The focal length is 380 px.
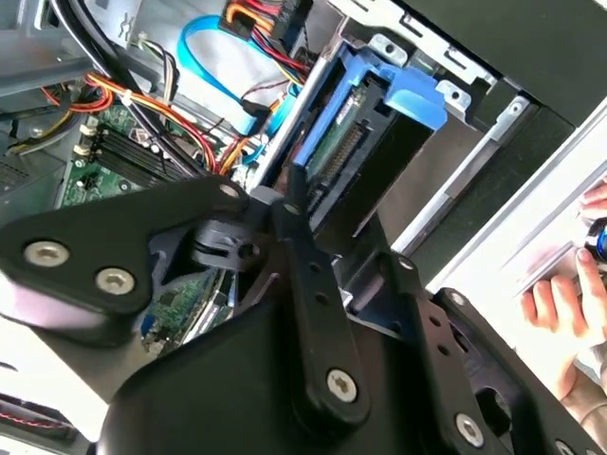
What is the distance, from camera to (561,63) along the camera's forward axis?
142 mm

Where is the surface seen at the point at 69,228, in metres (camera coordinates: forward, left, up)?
(0.071, 0.045, -0.001)

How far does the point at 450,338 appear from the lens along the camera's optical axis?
90 mm

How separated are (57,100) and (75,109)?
0.49 inches

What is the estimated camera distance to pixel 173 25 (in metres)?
0.298

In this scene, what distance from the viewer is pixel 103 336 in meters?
0.064

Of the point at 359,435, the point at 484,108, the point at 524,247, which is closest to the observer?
the point at 359,435

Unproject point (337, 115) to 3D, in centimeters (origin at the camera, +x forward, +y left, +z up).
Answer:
(15.0, -1.4, 4.4)

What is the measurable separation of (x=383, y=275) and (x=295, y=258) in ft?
0.139

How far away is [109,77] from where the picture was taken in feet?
0.739

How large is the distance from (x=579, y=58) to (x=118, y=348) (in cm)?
17.8

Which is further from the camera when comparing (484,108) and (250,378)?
(484,108)

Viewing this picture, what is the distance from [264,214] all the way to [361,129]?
5.0 centimetres

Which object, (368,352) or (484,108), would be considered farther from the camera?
(484,108)

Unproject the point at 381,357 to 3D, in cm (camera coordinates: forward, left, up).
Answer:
(8.4, -1.8, -3.0)

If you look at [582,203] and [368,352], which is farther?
[582,203]

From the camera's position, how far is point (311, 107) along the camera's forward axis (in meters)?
0.182

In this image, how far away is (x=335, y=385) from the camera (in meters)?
0.064

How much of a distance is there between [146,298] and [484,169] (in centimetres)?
15.2

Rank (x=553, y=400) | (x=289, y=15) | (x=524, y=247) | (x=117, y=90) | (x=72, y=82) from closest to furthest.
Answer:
(x=553, y=400), (x=289, y=15), (x=117, y=90), (x=72, y=82), (x=524, y=247)

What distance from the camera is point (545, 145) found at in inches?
6.15

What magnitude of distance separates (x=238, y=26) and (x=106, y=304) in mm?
147

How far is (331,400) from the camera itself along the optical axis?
6.1 centimetres
